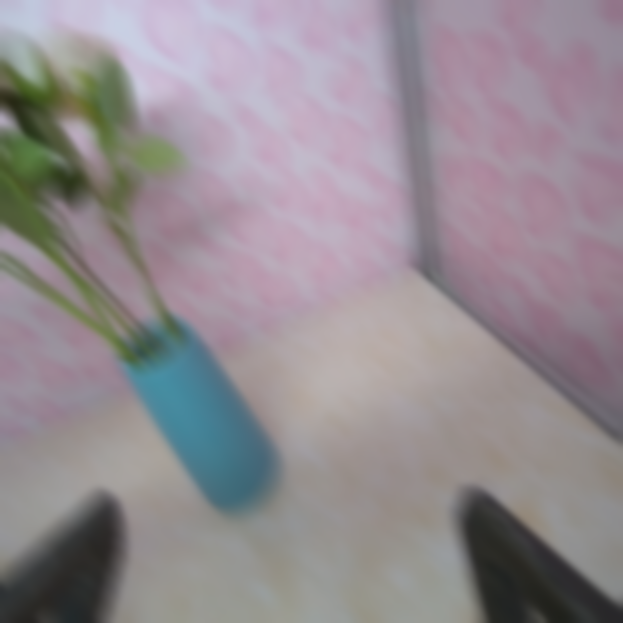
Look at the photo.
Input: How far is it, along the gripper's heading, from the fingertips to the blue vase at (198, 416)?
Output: 193 millimeters
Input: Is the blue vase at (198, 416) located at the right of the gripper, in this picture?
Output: No
